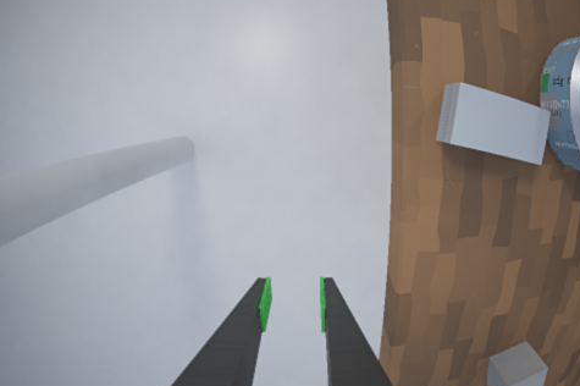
the block at (492, 122) from gripper fingertips - 5.1 inches.
the block at (515, 375) depth value - 6.3 inches.
the surface at (398, 376) or the surface at (404, 264) closer to end-of-arm tool - The surface at (404, 264).
the block at (515, 375) horizontal side vs hand - Right.
